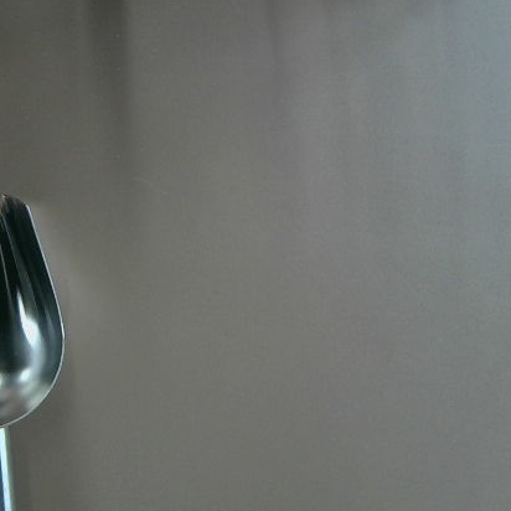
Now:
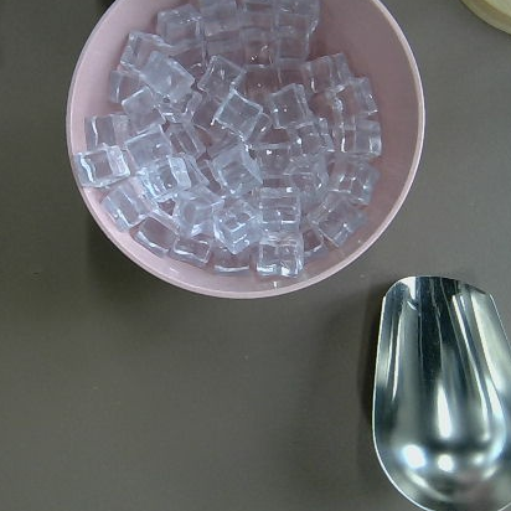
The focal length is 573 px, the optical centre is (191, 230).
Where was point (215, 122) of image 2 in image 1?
out of view
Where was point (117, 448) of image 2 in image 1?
out of view
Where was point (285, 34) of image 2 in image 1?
out of view
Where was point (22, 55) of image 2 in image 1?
out of view
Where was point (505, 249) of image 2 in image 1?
[63, 163]
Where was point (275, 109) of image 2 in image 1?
out of view
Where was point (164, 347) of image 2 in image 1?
out of view
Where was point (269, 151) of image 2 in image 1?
out of view
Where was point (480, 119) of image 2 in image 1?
[30, 31]
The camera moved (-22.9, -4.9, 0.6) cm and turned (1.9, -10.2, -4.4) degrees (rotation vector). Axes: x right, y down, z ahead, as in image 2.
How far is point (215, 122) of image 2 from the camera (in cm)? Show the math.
Match in image 1: out of view, so can't triangulate
Estimated depth ≈ 36.4 cm
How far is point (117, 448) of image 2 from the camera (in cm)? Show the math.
Match in image 1: out of view, so can't triangulate
Estimated depth ≈ 41.4 cm
